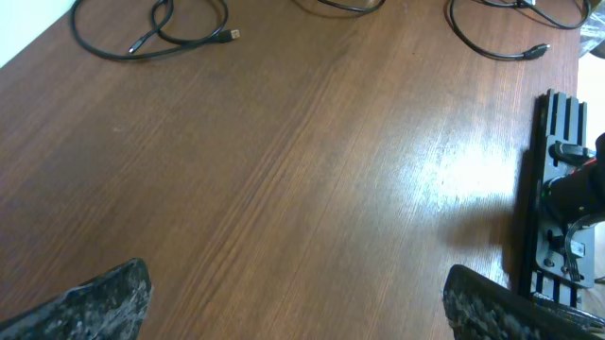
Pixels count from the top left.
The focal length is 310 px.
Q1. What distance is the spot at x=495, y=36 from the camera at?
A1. about 550 mm

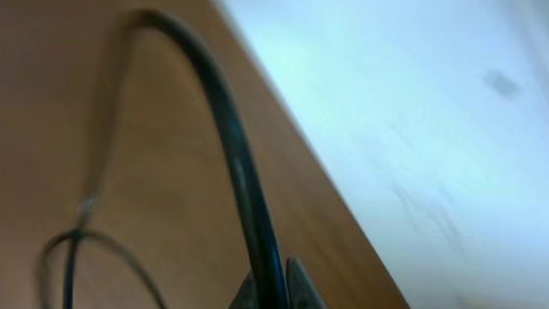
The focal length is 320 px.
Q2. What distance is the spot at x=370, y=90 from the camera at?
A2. about 446 mm

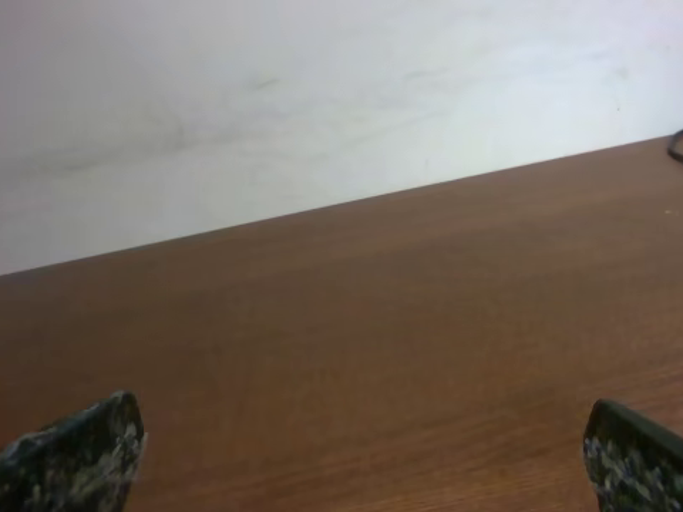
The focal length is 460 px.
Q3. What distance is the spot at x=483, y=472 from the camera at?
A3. about 257 mm

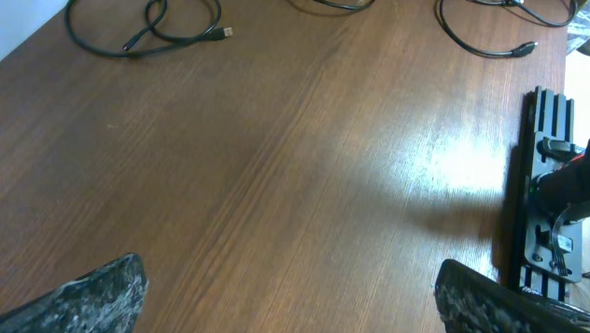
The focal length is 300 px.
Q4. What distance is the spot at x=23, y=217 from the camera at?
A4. about 349 mm

